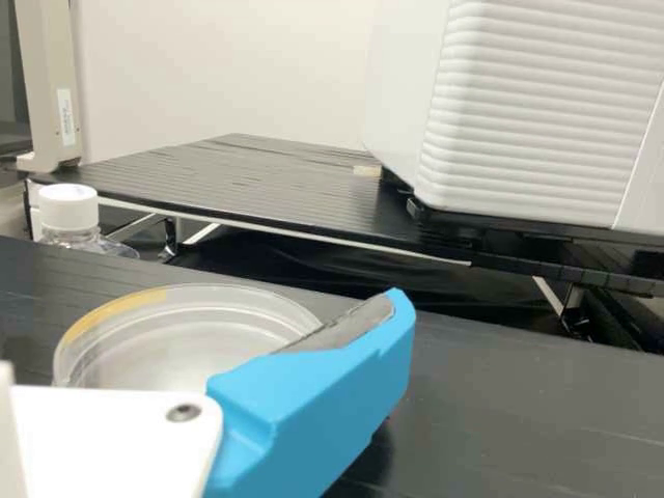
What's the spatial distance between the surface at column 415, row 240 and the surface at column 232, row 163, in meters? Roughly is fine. 0.34 m
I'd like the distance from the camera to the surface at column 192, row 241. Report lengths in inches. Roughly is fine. 28 in
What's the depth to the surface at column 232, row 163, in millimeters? 629 mm
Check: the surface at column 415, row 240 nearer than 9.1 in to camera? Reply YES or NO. NO
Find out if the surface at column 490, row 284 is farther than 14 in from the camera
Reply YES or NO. YES
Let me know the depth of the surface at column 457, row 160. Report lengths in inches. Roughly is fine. 12 in
